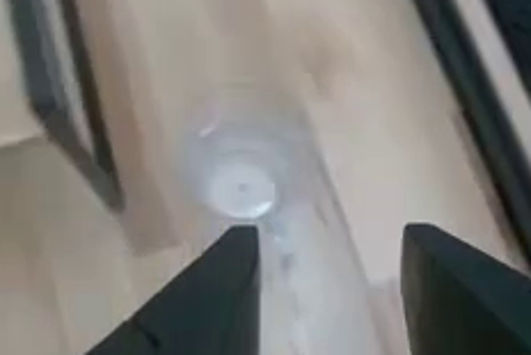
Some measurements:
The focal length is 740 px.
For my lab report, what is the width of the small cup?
7.9 cm wide.
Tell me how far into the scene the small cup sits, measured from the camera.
The depth is 46.0 cm.
